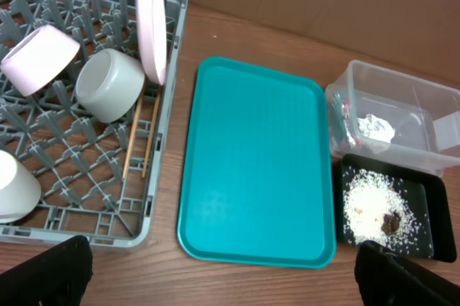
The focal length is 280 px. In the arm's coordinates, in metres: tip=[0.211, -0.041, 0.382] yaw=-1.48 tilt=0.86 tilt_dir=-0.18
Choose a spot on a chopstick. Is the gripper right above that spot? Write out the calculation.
Chopstick: at (126, 166)
Where the gripper would land: (152, 255)
Gap right in the image ≈ -0.056 m
Gap up in the image ≈ 0.140 m
Image right, in the arm's axes = (cos(yaw), sin(yaw)) = (cos(-1.48), sin(-1.48)) = (0.091, -0.996)
Image up, in the arm's axes = (-sin(yaw), cos(yaw)) = (0.996, 0.091)
Move = gap right × image right + gap up × image up = -0.056 × (0.091, -0.996) + 0.140 × (0.996, 0.091) = (0.134, 0.069) m
Target = tip + move = (0.211, -0.041) + (0.134, 0.069) = (0.345, 0.028) m
Length of the move = √(0.134² + 0.069²) = 0.151 m
Lined up (within 0.02 m)? 0.151 ≥ 0.02, so no
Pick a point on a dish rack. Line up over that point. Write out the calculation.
Dish rack: at (94, 205)
Where the gripper would land: (152, 255)
Gap right in the image ≈ -0.098 m
Gap up in the image ≈ 0.074 m
Image right, in the arm's axes = (cos(yaw), sin(yaw)) = (cos(-1.48), sin(-1.48)) = (0.091, -0.996)
Image up, in the arm's axes = (-sin(yaw), cos(yaw)) = (0.996, 0.091)
Move = gap right × image right + gap up × image up = -0.098 × (0.091, -0.996) + 0.074 × (0.996, 0.091) = (0.065, 0.104) m
Target = tip + move = (0.211, -0.041) + (0.065, 0.104) = (0.276, 0.063) m
Length of the move = √(0.065² + 0.104²) = 0.123 m
Lined up to begin with (within 0.02 m)? 0.123 ≥ 0.02, so no
